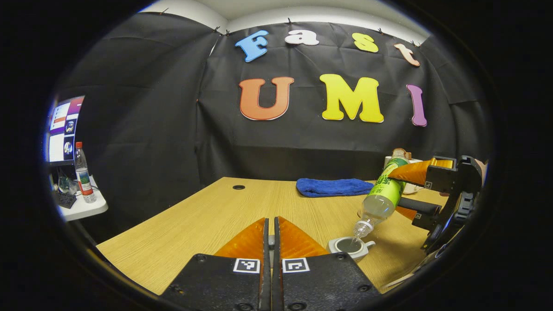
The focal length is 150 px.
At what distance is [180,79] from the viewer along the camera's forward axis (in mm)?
618

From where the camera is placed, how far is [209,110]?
0.758 metres

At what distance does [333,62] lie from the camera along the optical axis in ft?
2.080

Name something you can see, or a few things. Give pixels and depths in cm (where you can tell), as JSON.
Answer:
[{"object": "white toaster", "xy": [409, 188]}, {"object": "folded blue towel", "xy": [334, 187], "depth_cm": 54.9}]

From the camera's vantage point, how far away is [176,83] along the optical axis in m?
0.601

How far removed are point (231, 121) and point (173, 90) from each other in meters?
0.410

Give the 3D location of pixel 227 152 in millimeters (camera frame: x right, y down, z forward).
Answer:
(-269, -17, 779)

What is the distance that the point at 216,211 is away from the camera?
14.51 inches

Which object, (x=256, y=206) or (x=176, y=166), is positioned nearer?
(x=256, y=206)

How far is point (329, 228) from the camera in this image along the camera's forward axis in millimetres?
300

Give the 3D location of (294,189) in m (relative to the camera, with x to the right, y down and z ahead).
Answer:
(0.076, 0.161, 0.598)

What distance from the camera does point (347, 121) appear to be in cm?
64.9

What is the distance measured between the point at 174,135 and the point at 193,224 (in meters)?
0.590

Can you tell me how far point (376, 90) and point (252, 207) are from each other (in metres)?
0.856

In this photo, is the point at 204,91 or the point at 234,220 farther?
the point at 204,91

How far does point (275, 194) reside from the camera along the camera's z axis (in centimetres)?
54.4

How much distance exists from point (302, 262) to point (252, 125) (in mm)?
733

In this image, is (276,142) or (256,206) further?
(276,142)
